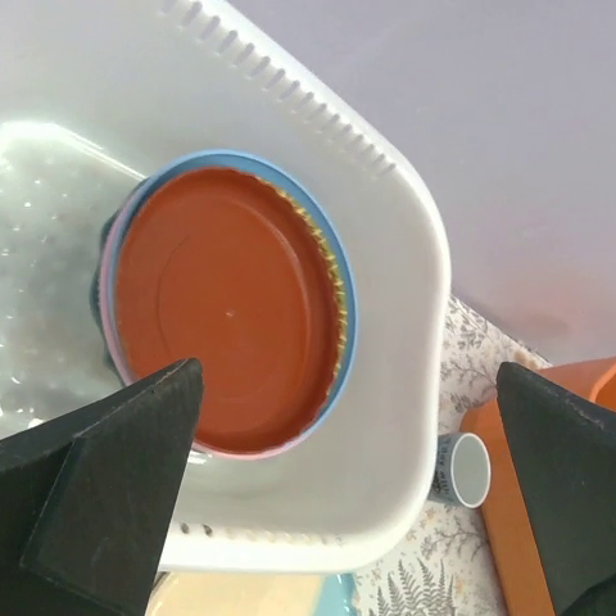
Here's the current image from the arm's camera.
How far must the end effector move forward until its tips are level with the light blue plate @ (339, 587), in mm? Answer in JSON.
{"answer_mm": 11}
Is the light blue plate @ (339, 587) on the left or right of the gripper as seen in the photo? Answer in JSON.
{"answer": "left"}
